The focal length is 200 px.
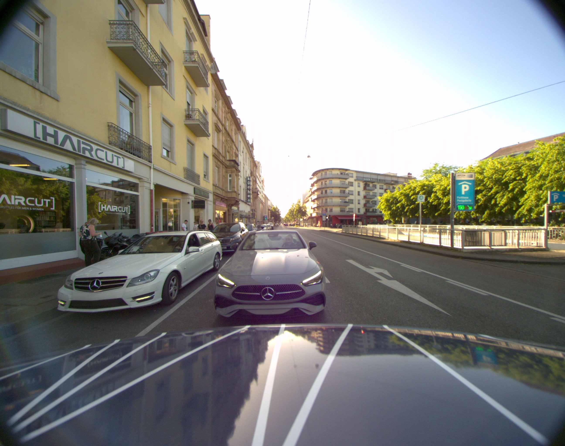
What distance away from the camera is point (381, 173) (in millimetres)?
67652

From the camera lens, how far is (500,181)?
1786cm

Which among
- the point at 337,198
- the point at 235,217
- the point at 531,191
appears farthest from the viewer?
the point at 337,198

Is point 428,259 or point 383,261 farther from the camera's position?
point 428,259

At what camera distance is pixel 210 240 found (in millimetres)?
6852

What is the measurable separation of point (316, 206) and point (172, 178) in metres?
56.5

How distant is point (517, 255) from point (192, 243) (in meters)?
13.6

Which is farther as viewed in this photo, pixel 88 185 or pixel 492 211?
pixel 492 211

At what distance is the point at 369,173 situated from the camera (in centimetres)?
6659

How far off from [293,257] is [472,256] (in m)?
9.77

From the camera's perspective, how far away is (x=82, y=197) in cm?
667

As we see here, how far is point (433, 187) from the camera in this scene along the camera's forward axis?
26616 mm

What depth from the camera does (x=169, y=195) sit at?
13.5m

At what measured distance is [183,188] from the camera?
44.2 ft

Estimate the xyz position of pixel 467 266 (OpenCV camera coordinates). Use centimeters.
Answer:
(720, 160, 775)

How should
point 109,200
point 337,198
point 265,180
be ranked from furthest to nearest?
point 265,180 → point 337,198 → point 109,200

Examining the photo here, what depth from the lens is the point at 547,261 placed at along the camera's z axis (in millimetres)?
7520

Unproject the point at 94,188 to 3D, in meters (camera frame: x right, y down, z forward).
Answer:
(-6.99, -1.34, 7.32)

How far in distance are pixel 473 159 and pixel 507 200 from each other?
29.8m

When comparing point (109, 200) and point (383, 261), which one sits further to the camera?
point (109, 200)

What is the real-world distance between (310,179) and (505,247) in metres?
68.2

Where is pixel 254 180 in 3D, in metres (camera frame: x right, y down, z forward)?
(-7.12, -10.91, 48.47)

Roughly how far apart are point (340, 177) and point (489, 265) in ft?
182
